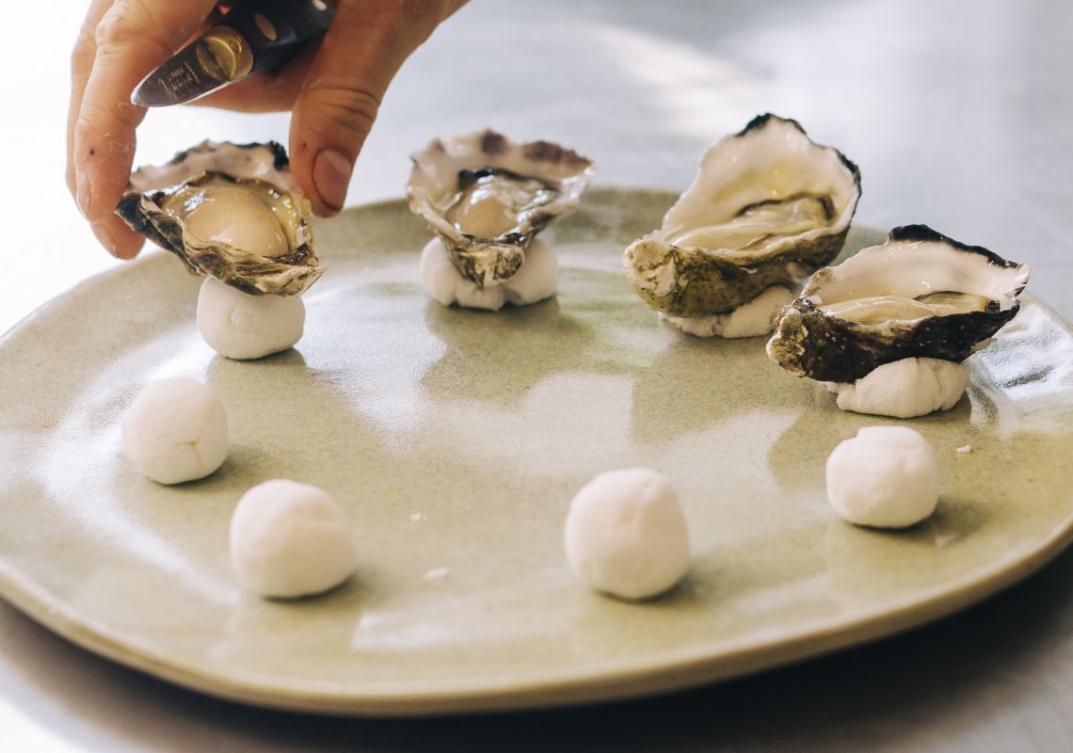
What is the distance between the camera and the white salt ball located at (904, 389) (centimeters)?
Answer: Roughly 47.8cm from the viewpoint.
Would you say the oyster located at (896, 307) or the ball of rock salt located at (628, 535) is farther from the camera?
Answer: It would be the oyster.
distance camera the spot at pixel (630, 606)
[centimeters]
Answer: 40.2cm from the camera.
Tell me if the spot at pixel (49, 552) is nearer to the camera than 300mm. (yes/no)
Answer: no
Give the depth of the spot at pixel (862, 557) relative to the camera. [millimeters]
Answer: 417mm.
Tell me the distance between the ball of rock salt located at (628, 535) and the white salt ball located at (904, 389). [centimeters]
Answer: Straight line: 11.4cm.
